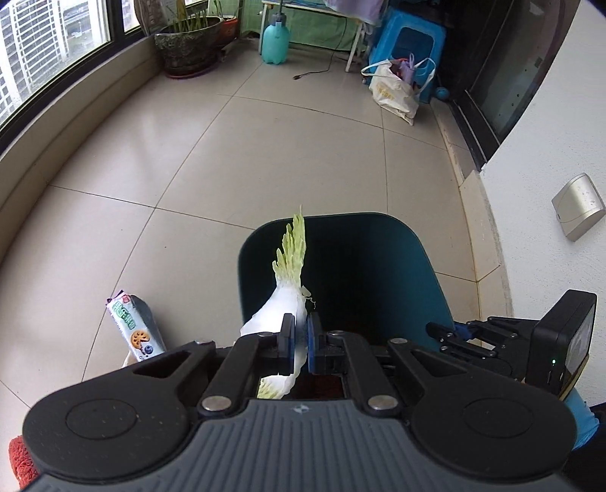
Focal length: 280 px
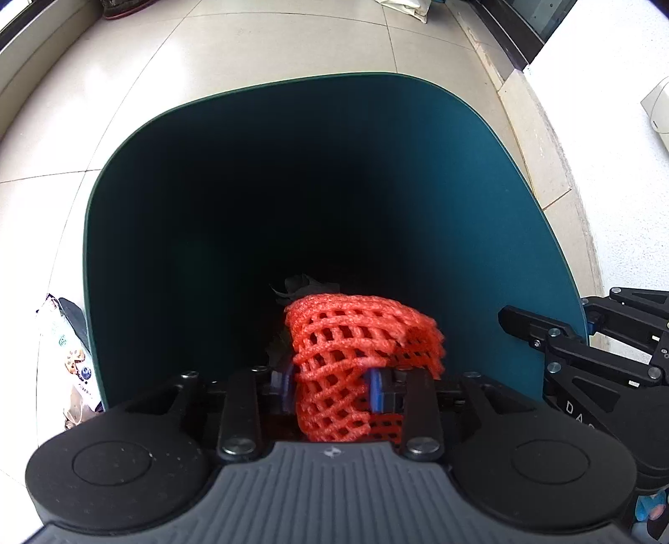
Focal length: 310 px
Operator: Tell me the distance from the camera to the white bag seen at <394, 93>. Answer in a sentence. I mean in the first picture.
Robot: I'd estimate 38.8 in.
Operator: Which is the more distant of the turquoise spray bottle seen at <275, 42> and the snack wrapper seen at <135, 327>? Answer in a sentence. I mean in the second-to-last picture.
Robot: That would be the turquoise spray bottle.
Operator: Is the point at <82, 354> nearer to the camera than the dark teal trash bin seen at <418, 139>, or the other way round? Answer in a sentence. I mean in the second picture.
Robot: The dark teal trash bin seen at <418, 139> is nearer the lens.
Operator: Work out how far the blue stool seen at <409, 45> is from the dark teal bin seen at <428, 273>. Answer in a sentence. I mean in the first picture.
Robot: My estimate is 48.0 in.
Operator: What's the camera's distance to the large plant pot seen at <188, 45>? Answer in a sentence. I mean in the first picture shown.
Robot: I'd estimate 34.8 in.
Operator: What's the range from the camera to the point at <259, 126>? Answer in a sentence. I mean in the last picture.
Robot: It's about 7.1 in away.
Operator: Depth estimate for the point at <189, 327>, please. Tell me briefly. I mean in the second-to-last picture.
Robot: Looks like 20.6 in.
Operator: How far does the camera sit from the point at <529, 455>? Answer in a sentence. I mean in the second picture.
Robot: It's 1.9 in away.
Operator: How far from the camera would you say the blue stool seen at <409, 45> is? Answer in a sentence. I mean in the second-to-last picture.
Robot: I'd estimate 39.3 in.
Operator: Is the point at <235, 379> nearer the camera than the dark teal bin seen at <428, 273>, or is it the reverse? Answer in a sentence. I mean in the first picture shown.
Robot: The point at <235, 379> is closest.
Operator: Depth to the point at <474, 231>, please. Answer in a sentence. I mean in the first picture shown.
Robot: It's roughly 29.5 in from the lens.
